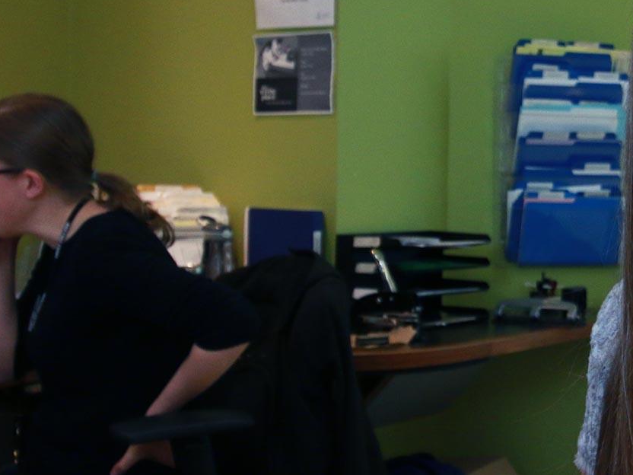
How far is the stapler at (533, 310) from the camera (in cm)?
350.6
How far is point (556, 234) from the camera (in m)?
3.756
